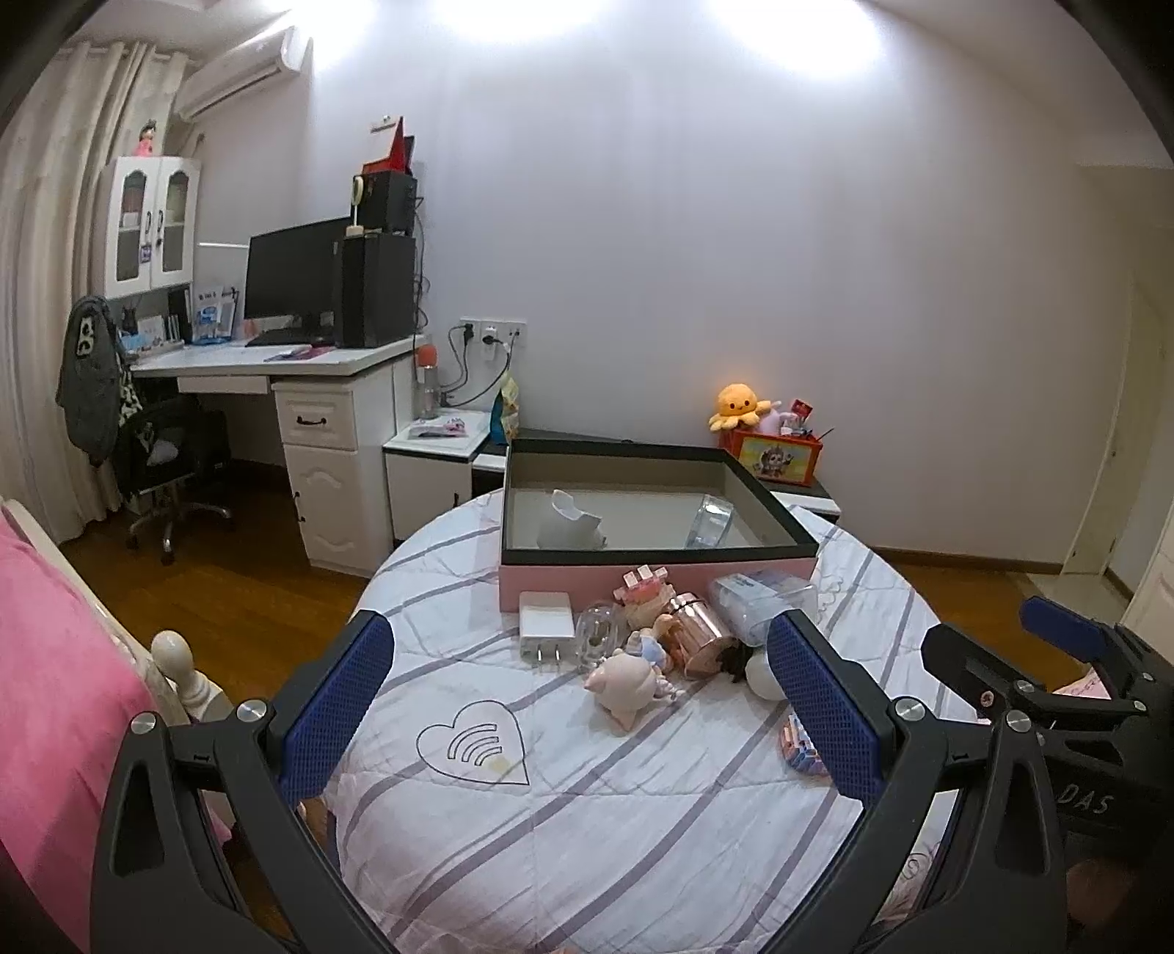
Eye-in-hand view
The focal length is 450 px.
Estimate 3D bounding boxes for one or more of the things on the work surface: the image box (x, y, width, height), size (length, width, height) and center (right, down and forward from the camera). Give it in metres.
1. pink plush toy: [584, 649, 90, 83]; [0.056, 0.027, 0.033]; [0.028, 0.134, 0.263] m
2. rose gold cup: [666, 593, 70, 85]; [0.049, 0.033, 0.037]; [0.075, 0.117, 0.308] m
3. white power adapter: [519, 591, 58, 74]; [0.050, 0.038, 0.019]; [-0.030, 0.111, 0.319] m

